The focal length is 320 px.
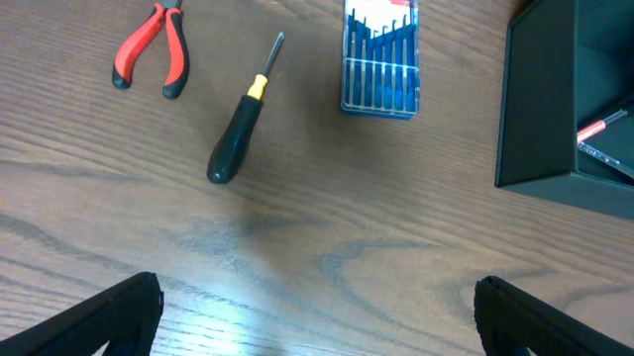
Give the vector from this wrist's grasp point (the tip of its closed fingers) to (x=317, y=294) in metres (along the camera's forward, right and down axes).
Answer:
(0.164, -0.001, 0.060)

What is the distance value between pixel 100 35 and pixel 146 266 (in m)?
0.200

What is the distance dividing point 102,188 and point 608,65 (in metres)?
0.510

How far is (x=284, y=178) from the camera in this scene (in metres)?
0.272

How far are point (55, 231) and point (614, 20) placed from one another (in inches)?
20.86

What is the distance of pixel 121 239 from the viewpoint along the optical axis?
245mm

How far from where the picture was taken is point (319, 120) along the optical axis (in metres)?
0.287

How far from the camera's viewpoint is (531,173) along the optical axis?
10.42 inches

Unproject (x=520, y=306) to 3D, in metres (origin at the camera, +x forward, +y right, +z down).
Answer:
(0.075, 0.047, 0.030)

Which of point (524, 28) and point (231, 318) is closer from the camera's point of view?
point (231, 318)

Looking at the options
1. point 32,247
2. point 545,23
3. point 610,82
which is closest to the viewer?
point 32,247

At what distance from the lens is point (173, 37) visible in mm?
271

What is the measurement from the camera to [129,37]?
0.264 metres

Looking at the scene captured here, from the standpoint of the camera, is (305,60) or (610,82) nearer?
(305,60)

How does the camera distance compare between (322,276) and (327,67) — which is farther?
(327,67)

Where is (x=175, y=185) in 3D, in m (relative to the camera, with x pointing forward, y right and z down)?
(0.258, -0.116, 0.005)

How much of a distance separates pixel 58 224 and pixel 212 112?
0.144m

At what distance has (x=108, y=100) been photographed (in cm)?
26.3

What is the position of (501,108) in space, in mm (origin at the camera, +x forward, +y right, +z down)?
(315, 179, -70)

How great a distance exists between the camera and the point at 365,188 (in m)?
0.281

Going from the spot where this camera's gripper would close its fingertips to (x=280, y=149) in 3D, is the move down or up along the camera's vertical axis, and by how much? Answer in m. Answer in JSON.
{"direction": "up", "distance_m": 0.058}

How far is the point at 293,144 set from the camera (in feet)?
0.916

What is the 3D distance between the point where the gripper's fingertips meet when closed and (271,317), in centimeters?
17.7

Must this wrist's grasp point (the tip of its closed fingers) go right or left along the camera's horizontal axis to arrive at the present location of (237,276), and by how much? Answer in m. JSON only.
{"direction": "left", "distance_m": 0.064}

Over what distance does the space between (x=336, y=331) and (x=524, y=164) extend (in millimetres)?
212

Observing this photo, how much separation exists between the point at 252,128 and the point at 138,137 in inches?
3.64

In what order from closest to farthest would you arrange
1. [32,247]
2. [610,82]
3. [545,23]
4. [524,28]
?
[32,247] < [545,23] < [524,28] < [610,82]
